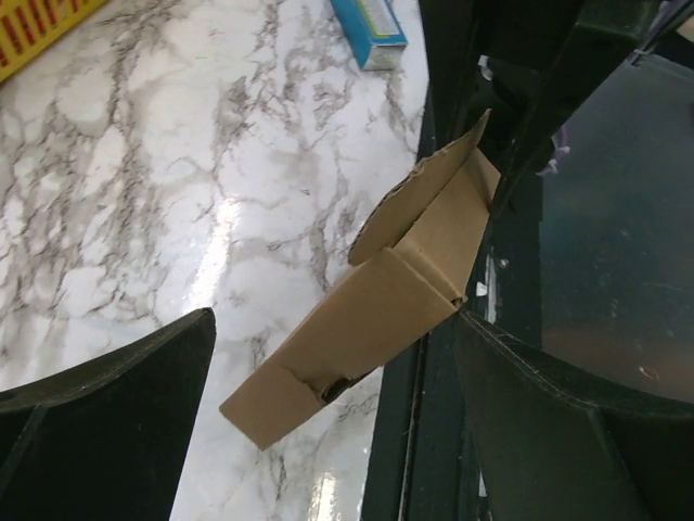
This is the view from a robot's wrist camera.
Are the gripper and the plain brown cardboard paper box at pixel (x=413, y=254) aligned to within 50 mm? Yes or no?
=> Yes
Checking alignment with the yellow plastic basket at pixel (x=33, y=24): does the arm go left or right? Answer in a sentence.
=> The side of the gripper that the yellow plastic basket is on is the left.
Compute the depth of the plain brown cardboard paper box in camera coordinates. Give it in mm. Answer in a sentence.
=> The scene depth at the plain brown cardboard paper box is 141 mm.
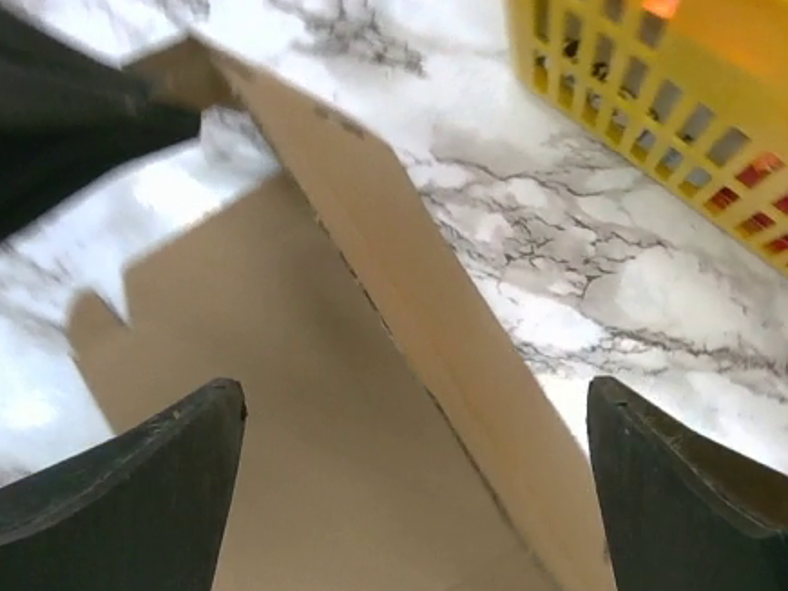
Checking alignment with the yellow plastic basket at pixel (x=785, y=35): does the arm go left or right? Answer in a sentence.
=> The side of the gripper that the yellow plastic basket is on is the right.
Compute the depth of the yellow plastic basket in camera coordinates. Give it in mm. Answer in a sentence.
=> The scene depth at the yellow plastic basket is 188 mm.
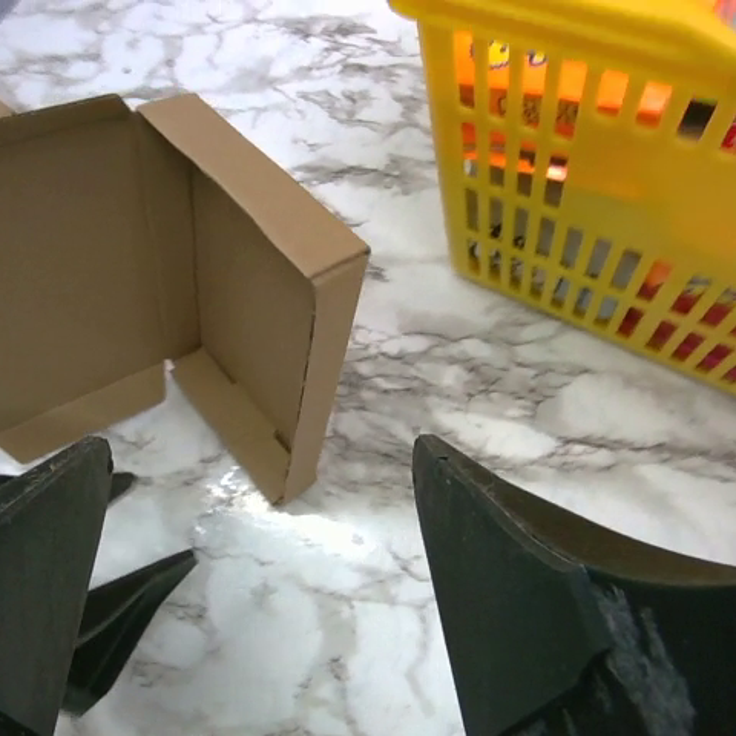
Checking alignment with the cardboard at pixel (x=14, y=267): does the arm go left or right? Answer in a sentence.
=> The side of the gripper that the cardboard at pixel (x=14, y=267) is on is the left.
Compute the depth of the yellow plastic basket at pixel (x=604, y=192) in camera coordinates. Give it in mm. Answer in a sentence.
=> The scene depth at the yellow plastic basket is 275 mm.
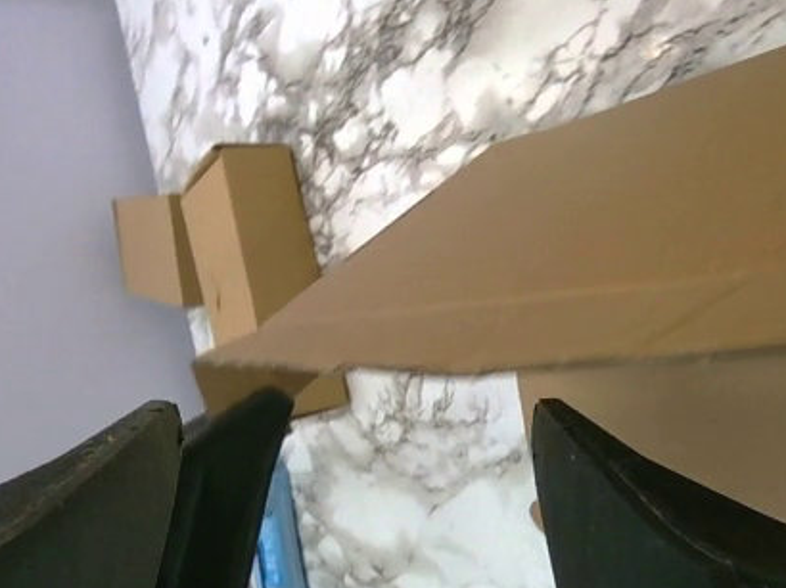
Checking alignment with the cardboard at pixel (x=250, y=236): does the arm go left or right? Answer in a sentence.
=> The side of the gripper that the cardboard at pixel (x=250, y=236) is on is the left.
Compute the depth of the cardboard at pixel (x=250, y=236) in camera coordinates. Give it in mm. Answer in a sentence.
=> The scene depth at the cardboard at pixel (x=250, y=236) is 481 mm.
